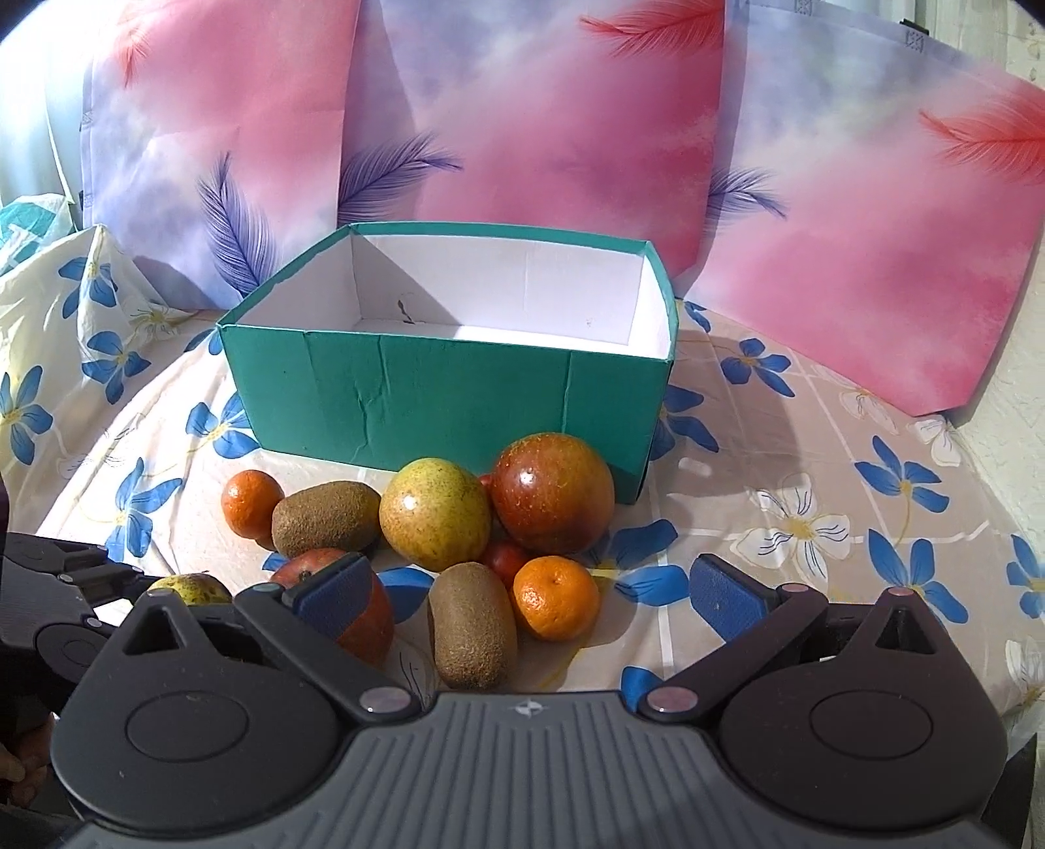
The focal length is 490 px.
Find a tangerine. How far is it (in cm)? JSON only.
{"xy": [556, 597], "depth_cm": 22.6}
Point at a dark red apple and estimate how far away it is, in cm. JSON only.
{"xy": [549, 488], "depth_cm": 24.0}
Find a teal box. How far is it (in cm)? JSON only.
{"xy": [400, 343], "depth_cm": 25.3}
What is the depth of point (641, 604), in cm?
25.7
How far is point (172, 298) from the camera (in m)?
0.480
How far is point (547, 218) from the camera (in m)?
0.495
